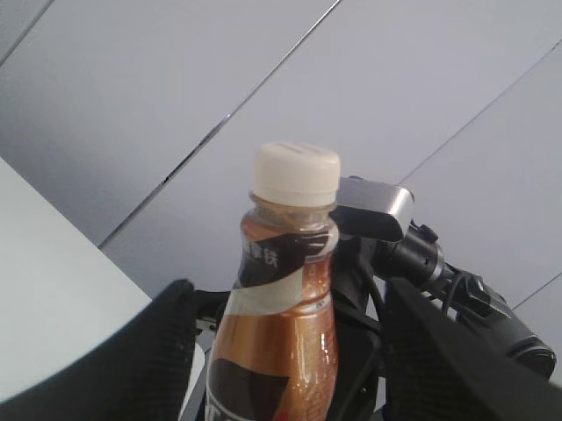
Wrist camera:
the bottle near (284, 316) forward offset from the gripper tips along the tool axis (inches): 0.9
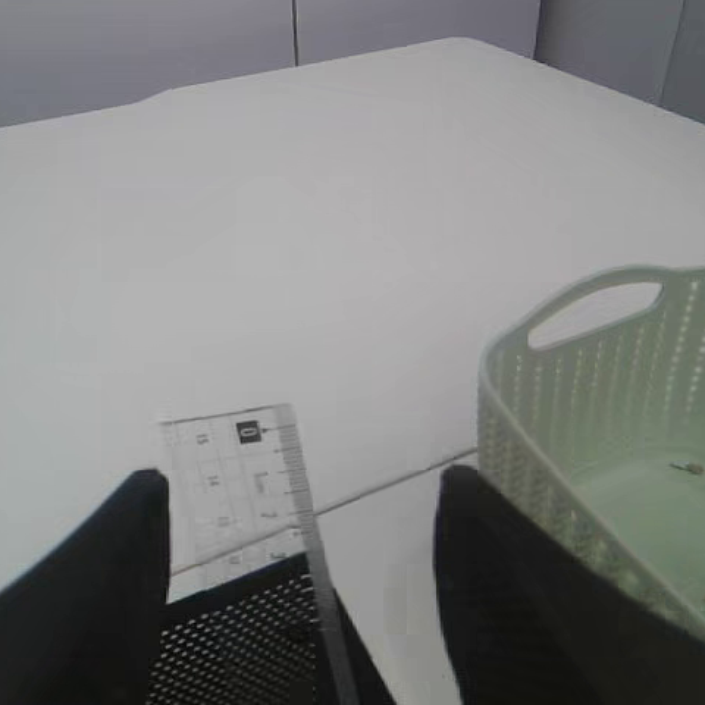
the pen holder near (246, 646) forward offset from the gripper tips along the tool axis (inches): 1.5
